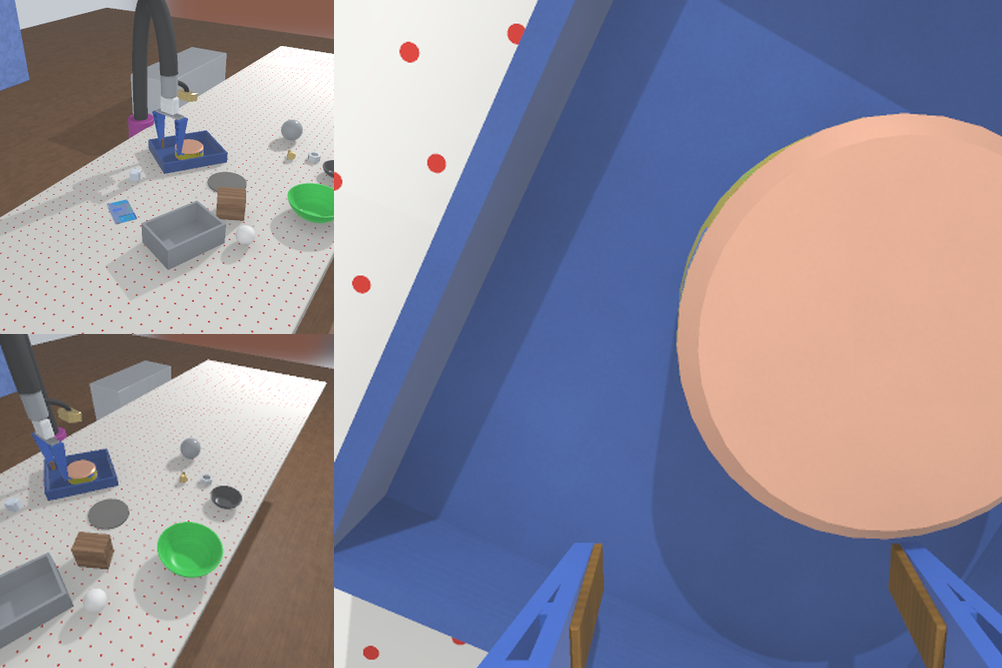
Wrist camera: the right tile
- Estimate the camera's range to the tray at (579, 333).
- 16.1 centimetres
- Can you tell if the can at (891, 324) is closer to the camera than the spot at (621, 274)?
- yes
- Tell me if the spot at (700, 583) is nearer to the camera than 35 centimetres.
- yes
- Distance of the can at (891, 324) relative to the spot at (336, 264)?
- 12.7 centimetres
